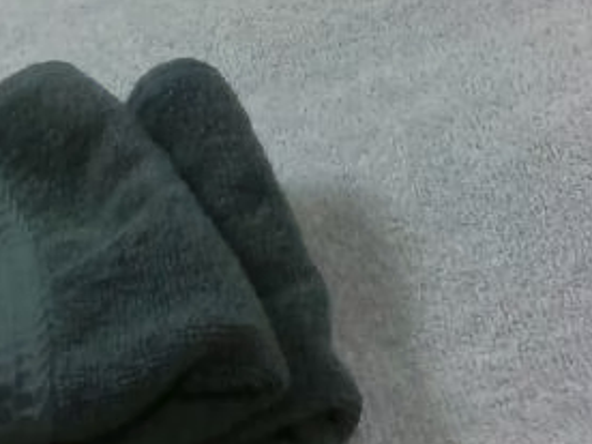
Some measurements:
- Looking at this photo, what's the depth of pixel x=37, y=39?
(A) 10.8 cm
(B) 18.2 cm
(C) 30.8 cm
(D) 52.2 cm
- D
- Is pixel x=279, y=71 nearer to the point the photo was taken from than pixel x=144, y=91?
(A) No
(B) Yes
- A
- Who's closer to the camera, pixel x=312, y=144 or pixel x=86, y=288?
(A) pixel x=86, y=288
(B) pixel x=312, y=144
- A
